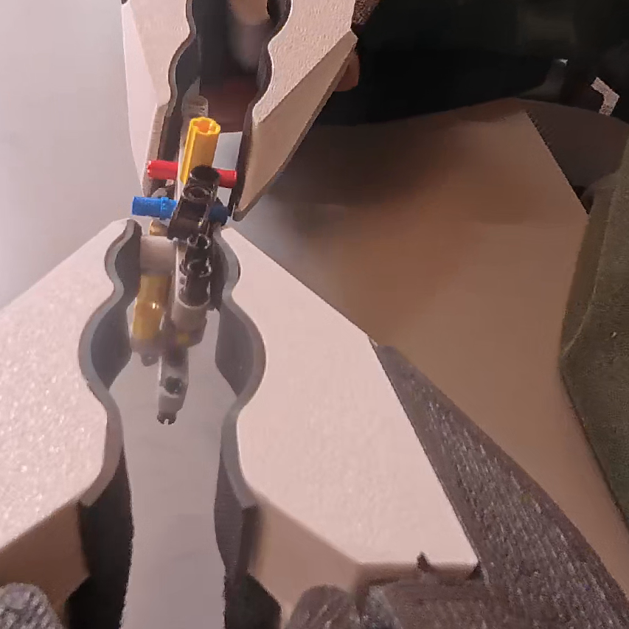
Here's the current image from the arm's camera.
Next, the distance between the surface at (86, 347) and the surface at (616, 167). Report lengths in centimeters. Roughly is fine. 35
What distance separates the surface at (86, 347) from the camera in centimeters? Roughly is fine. 9
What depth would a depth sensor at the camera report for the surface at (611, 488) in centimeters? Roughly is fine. 21
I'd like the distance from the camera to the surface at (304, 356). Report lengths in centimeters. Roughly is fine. 10
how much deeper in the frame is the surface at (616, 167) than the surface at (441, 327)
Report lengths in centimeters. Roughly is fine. 13
